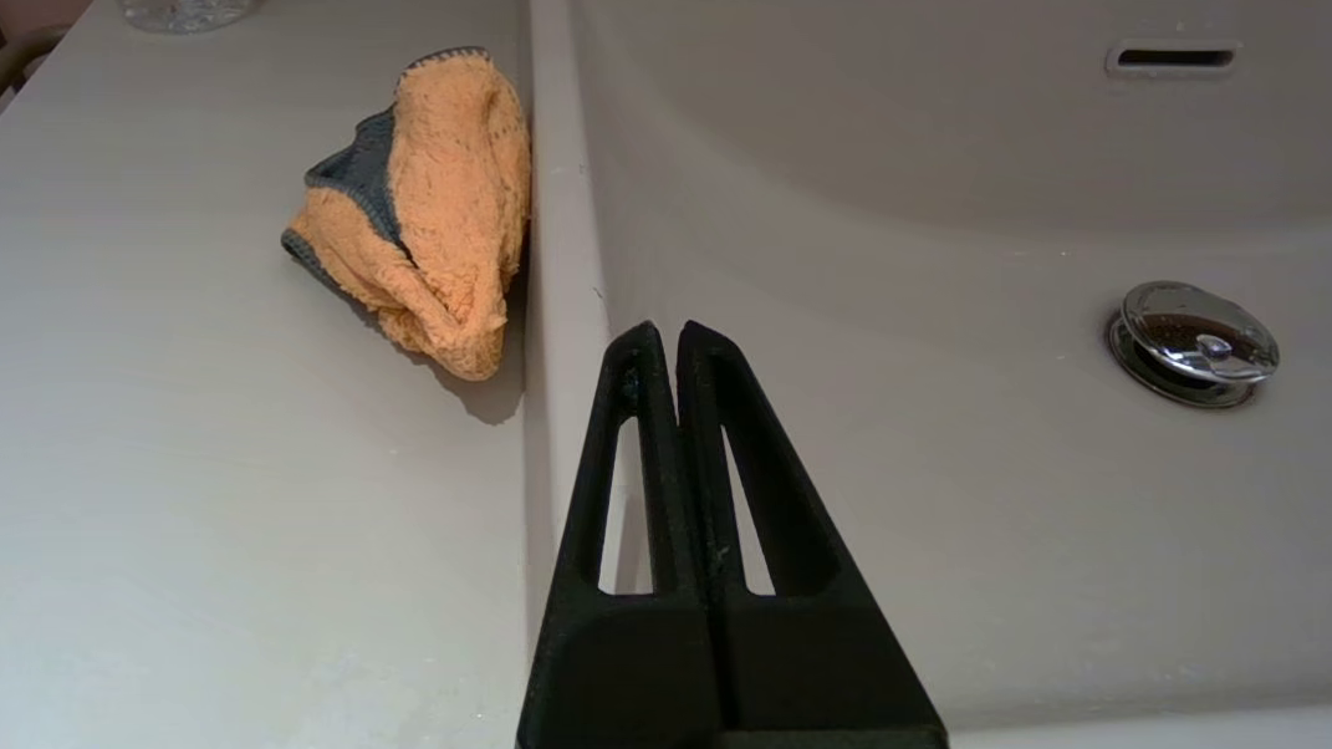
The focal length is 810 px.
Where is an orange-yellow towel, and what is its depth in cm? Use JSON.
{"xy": [420, 207], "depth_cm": 22.1}
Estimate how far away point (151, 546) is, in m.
0.21
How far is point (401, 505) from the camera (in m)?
0.23
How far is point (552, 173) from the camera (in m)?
0.22
